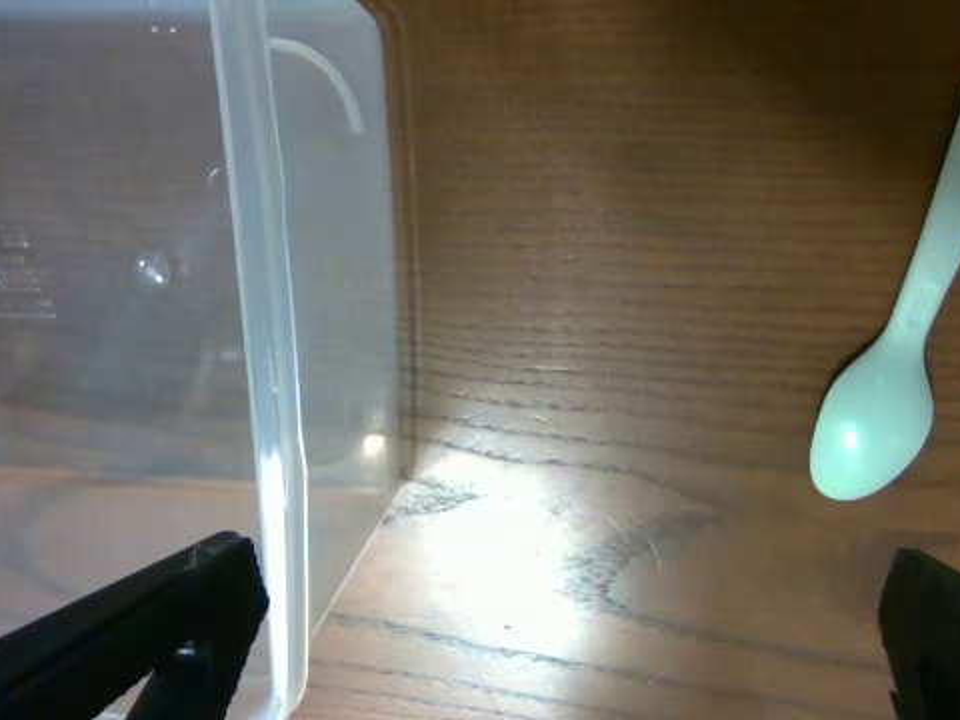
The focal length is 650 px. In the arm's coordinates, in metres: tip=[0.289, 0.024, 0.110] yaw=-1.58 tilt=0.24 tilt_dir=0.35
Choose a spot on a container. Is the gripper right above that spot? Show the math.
Container: pixel (161, 219)
Going straight down, the gripper lands at: (596, 386)
Error right in the image ≈ -0.147 m
Error up in the image ≈ 0.055 m
Image right, in the arm's axes = (cos(yaw), sin(yaw)) = (cos(-1.58), sin(-1.58)) = (-0.009, -1.000)
Image up, in the arm's axes = (-sin(yaw), cos(yaw)) = (1.000, -0.009)
Move = error right * image right + error up * image up = -0.147 * (-0.009, -1.000) + 0.055 * (1.000, -0.009) = (0.056, 0.147) m
New position = tip + move = (0.289, 0.024) + (0.056, 0.147) = (0.345, 0.171) m
Distance to move = sqrt(0.056^2 + 0.147^2) = 0.157 m
Lined up (within 0.02 m)? 0.157 >= 0.02, so no
